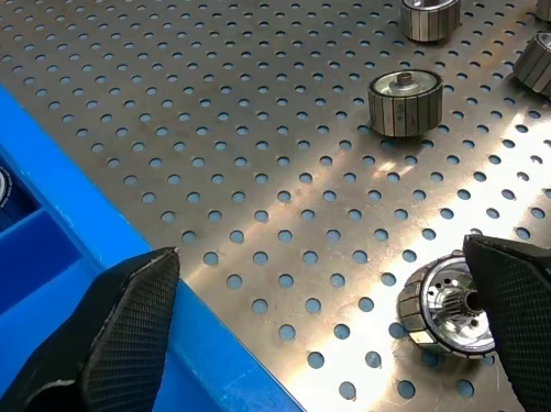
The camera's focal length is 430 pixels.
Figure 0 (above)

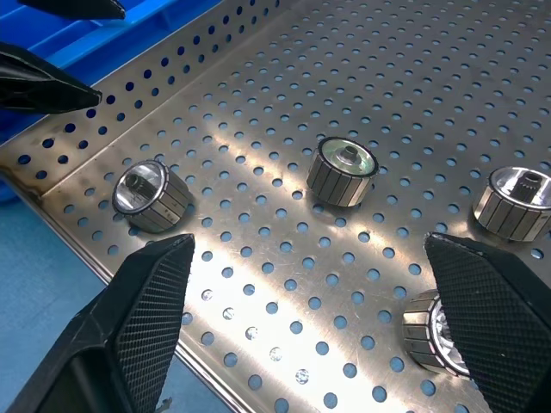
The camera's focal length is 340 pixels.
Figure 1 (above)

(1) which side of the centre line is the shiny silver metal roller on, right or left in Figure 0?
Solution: Right.
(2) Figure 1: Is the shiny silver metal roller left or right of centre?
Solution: Left.
